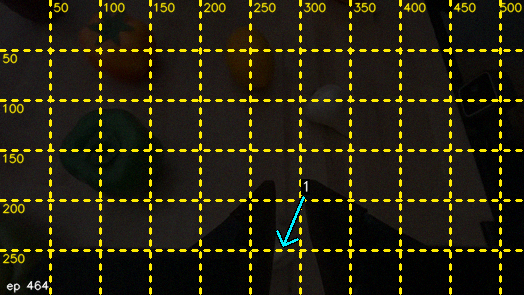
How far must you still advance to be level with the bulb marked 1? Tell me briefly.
11.6 cm in the pointing direction.
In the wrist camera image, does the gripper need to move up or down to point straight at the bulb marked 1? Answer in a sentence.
I'd say down.
